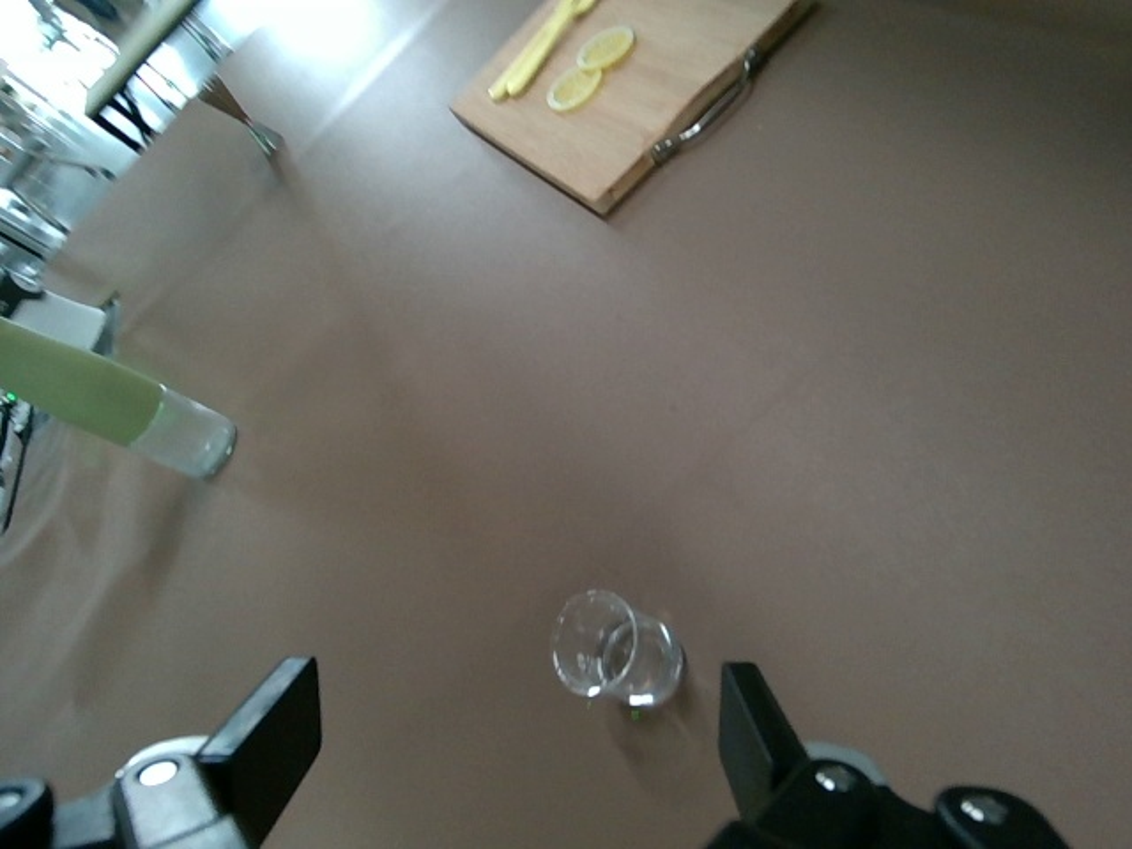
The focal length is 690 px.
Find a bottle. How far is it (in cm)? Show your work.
Location: (80, 388)
Endpoints: (94, 434), (124, 366)
Span in pixels = √((124 - 94)² + (434 - 366)²) = 74 px
Physical span ≈ 6.9 cm
Distance from the camera = focal length × physical span / span in pixels = 690 × 6.9 / 74 = 64.3 cm
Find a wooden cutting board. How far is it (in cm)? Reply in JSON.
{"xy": [591, 151], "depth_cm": 58.1}
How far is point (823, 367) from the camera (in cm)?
39.4
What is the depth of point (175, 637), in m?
0.616
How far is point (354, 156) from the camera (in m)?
0.893
